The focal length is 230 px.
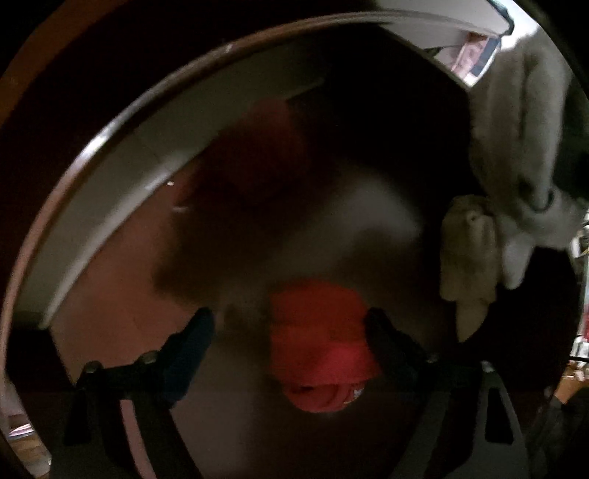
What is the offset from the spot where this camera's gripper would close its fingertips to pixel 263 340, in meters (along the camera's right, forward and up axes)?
(-0.015, -0.002, -0.019)

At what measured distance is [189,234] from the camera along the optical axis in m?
0.141

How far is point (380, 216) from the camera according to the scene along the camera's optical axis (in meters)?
0.137

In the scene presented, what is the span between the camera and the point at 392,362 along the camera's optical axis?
7.4 cm

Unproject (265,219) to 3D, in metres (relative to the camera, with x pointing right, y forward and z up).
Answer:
(-0.014, 0.140, 0.021)

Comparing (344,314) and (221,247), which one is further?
(221,247)

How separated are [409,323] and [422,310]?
0.040ft

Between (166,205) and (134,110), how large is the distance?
90 millimetres

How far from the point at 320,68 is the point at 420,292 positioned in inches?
7.49

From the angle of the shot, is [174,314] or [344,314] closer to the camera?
[344,314]

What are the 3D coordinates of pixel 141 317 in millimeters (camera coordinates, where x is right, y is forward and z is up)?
(-105, 132, -47)

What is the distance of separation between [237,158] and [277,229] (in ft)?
0.180

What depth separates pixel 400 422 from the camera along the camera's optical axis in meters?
0.111

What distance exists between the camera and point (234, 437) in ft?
0.377

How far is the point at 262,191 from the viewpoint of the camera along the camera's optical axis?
0.141 meters

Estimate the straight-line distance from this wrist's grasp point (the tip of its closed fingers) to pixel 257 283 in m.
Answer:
0.024

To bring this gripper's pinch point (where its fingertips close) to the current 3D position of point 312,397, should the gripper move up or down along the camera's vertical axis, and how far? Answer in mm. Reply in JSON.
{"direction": "down", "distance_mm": 33}

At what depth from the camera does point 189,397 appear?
0.401 ft

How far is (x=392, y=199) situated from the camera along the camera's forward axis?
0.453 ft

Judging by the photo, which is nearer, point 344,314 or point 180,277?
point 344,314

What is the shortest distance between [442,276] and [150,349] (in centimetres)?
20.5

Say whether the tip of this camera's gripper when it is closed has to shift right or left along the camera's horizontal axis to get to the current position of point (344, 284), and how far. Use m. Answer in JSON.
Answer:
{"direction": "right", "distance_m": 0.034}

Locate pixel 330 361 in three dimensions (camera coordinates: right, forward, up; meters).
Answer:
(0.019, 0.090, -0.048)

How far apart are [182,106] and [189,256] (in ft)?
0.315

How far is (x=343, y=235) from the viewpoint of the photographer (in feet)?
0.446
